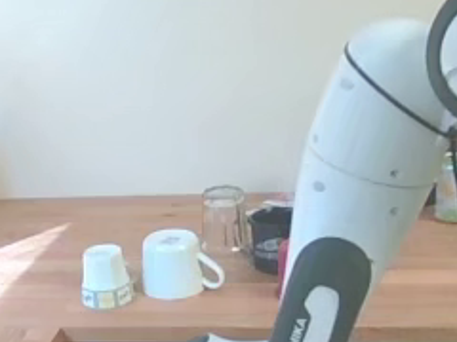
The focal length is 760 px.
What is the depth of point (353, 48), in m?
0.588
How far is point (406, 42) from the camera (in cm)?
55.8
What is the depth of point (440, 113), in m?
0.572
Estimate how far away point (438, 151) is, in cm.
58.9
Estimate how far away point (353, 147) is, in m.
0.586
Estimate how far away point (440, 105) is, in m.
0.568
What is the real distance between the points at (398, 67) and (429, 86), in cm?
2.7
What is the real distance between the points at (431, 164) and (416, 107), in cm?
5.2
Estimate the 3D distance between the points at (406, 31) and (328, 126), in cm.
9.0
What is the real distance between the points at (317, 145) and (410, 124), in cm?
7.9
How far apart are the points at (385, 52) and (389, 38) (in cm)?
1.1
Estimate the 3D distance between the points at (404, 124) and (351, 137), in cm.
4.1
